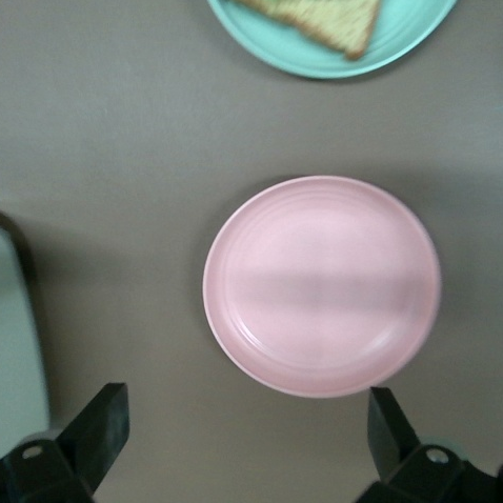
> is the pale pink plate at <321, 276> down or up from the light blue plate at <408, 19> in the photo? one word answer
down
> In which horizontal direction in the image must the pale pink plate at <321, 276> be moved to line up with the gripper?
left
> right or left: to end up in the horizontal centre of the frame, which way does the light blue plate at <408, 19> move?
left
